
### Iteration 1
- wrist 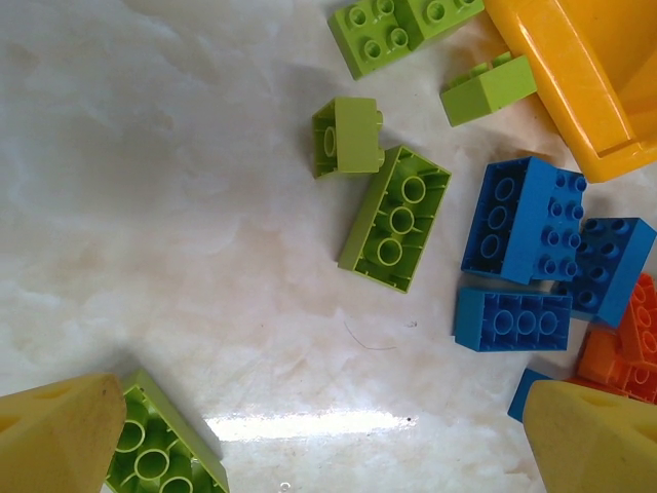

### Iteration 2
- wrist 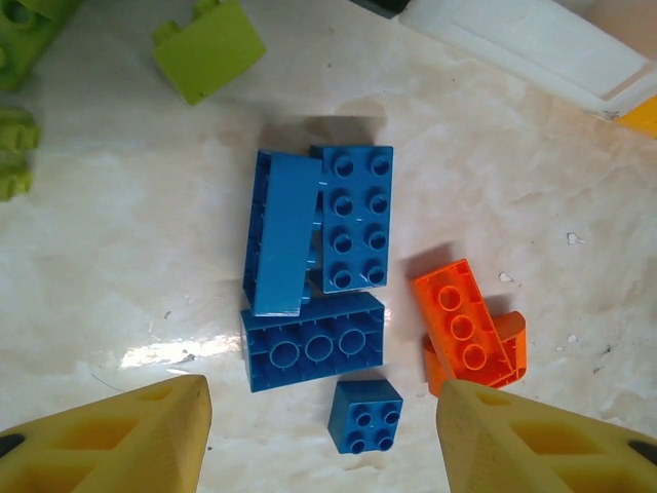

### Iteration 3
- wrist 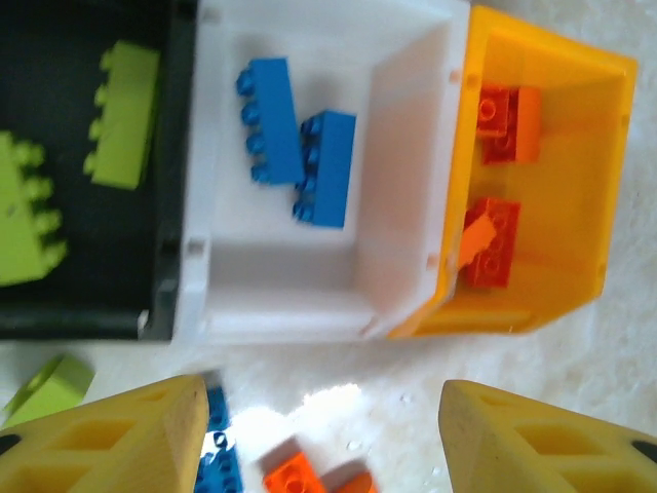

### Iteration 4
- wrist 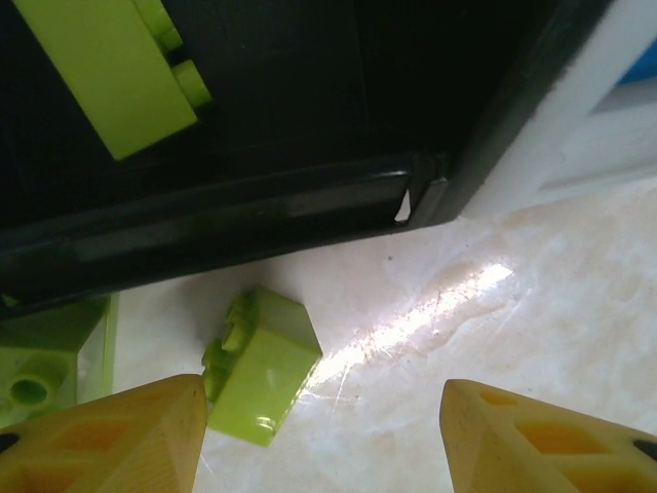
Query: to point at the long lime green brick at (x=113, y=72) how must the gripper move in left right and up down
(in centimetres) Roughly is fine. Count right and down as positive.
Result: (-4, -7)
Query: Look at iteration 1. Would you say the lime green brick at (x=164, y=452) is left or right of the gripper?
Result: left
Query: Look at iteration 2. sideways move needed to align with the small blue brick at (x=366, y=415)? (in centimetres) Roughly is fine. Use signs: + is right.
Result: +2
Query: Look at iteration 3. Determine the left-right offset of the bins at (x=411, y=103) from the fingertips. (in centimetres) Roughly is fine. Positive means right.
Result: +5
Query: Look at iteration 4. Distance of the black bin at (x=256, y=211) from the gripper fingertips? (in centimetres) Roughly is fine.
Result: 5
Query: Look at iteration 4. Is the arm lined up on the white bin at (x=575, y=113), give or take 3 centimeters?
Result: no
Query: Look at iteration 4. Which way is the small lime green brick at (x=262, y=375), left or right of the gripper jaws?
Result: left
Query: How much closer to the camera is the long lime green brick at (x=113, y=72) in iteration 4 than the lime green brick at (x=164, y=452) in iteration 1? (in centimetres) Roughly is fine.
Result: 8
